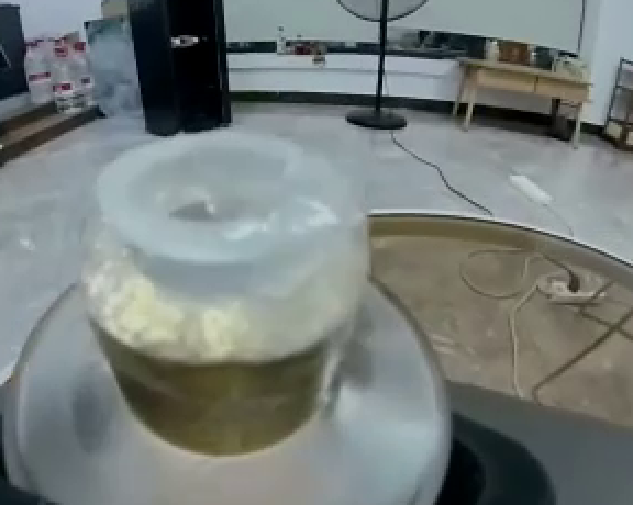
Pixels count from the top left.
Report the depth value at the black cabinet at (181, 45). It's about 5.1 feet away.
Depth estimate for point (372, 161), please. Approximately 5.5 feet.
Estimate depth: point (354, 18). It's roughly 7.9 feet from the lens.
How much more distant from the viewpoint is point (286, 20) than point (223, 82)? 1.9 feet, approximately.
